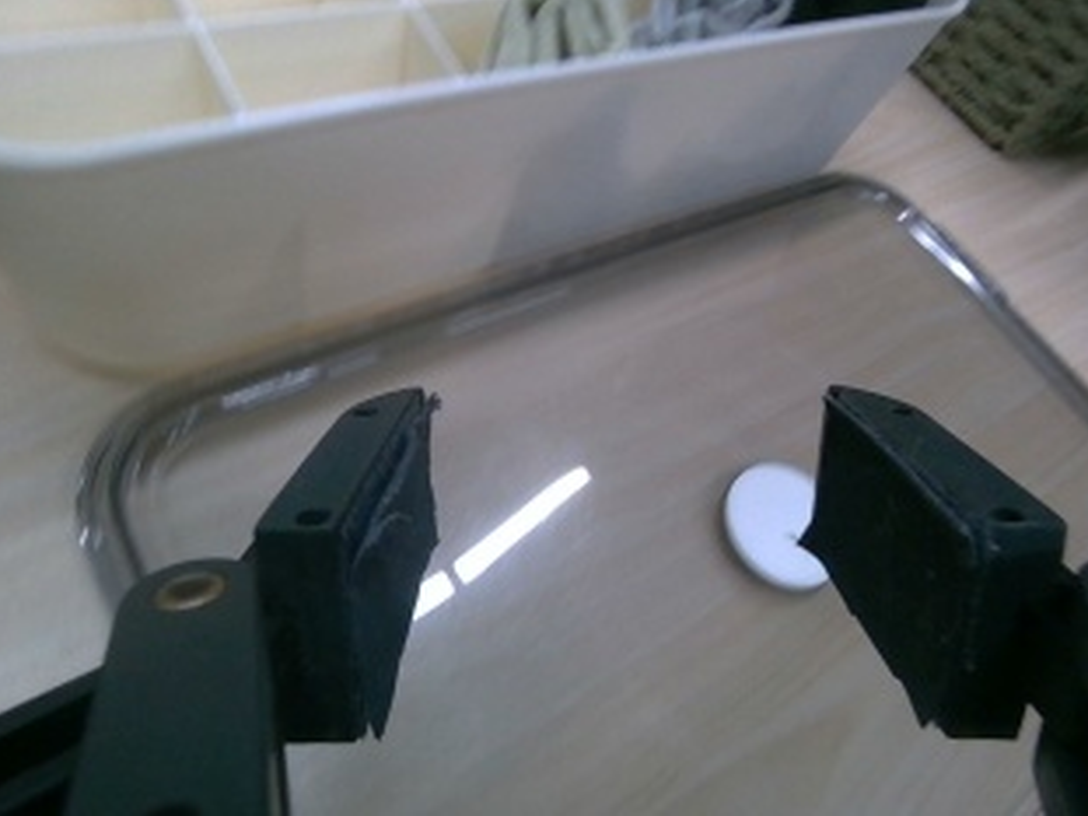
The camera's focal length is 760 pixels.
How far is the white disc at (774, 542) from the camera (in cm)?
20.6
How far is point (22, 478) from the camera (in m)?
0.165
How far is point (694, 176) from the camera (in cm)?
24.3
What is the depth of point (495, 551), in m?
0.184
